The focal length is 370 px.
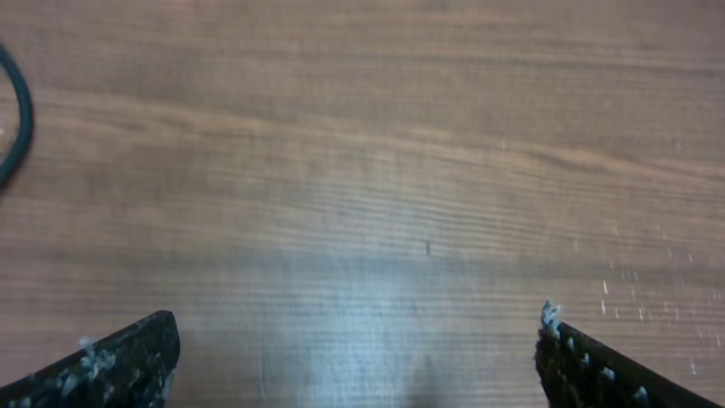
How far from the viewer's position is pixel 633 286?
7.07 inches

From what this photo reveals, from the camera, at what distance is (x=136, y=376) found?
7.9 centimetres

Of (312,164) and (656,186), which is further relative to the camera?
(656,186)

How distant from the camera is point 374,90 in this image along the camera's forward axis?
0.672ft

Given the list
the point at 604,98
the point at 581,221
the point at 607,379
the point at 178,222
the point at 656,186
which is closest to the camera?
the point at 607,379

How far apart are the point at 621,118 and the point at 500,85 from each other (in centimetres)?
8.8

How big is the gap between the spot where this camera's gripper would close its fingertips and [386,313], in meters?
0.05

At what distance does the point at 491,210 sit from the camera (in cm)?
18.3

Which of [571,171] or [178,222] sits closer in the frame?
[178,222]

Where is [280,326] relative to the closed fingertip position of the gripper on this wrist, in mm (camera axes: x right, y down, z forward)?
(-30, 11, 41)

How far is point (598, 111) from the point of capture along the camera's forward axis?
240mm

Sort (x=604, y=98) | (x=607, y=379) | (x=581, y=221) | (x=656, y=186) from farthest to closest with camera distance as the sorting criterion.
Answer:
(x=604, y=98) → (x=656, y=186) → (x=581, y=221) → (x=607, y=379)

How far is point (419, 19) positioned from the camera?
0.804 feet

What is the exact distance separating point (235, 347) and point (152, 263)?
0.04m

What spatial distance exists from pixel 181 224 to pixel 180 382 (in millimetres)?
58

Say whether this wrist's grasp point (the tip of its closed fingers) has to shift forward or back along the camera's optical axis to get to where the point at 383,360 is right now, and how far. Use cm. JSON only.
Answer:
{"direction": "forward", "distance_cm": 4.3}

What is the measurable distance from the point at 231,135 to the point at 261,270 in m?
0.07

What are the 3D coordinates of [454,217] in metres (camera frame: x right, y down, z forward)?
(0.044, 0.006, 0.176)

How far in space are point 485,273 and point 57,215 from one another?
175 mm

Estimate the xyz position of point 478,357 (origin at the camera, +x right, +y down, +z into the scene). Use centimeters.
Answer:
(4.6, 6.1, 14.7)

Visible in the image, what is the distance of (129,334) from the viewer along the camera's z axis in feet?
0.26

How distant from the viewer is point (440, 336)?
0.483ft

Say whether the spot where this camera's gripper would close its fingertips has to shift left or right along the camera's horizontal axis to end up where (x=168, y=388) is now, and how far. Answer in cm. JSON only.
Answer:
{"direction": "left", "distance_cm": 4.8}

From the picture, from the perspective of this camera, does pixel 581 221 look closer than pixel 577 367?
No

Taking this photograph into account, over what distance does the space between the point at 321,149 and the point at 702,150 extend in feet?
0.85

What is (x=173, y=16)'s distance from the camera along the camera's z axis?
7.84 inches

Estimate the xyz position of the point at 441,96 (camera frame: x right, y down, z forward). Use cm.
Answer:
(4.5, -6.3, 21.4)
